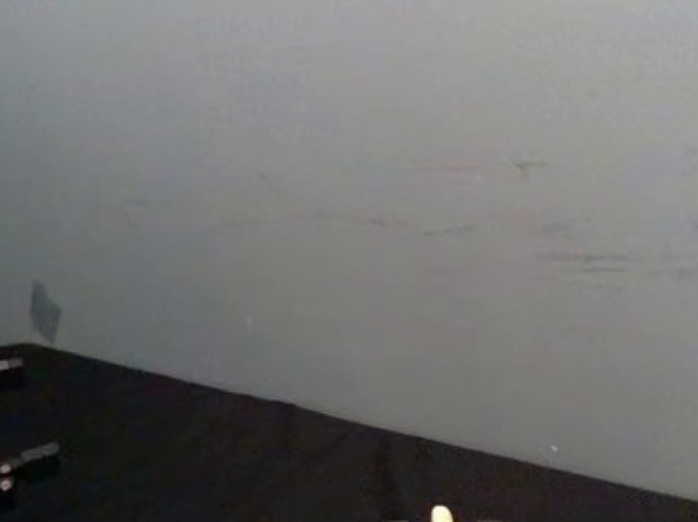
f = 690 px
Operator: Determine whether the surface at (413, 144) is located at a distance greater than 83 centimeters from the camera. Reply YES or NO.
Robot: NO
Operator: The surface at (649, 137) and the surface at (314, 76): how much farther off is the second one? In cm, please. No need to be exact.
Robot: 13 centimeters
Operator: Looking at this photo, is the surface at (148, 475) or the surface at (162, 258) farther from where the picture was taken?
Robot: the surface at (162, 258)
